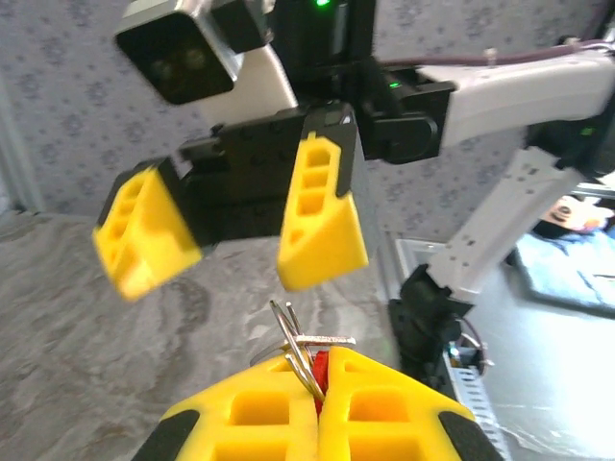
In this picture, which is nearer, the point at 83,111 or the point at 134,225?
the point at 134,225

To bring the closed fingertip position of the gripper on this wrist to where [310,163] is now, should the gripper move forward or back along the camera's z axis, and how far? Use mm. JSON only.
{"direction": "forward", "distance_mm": 66}

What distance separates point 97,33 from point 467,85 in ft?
2.017

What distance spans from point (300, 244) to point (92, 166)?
77.2 cm

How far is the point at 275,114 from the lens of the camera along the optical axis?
0.195 meters

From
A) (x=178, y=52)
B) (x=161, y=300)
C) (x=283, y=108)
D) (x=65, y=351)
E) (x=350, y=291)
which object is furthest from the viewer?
(x=350, y=291)

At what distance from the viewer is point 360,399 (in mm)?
70

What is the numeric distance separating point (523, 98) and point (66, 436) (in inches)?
22.82

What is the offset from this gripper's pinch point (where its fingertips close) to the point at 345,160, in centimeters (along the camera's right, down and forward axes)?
(1.2, -6.3, 5.5)

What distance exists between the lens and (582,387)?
56.0cm

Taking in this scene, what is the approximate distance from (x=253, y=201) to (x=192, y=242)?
0.041m

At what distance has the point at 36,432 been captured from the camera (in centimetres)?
42.0

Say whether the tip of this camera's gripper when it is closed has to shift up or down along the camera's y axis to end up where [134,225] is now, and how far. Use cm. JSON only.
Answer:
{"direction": "up", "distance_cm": 3.8}

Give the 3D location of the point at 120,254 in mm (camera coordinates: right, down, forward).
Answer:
(-82, 10, 161)

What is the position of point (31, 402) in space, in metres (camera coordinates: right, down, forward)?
(-0.334, 0.205, 0.444)

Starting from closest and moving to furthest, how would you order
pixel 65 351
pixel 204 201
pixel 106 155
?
pixel 204 201 < pixel 65 351 < pixel 106 155

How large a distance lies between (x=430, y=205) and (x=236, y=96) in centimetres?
66.9

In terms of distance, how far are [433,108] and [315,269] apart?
0.643 feet

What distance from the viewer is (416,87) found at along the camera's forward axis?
0.282 m

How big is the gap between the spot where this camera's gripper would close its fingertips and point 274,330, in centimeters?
50.2

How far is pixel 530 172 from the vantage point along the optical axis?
1.343ft

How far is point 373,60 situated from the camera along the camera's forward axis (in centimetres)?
25.1

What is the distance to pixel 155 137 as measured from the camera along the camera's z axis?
719 mm

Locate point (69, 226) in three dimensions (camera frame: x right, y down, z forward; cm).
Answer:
(-46.4, -0.9, 71.5)

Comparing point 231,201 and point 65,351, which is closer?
point 231,201

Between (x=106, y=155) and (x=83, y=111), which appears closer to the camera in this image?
(x=83, y=111)

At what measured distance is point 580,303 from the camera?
701mm
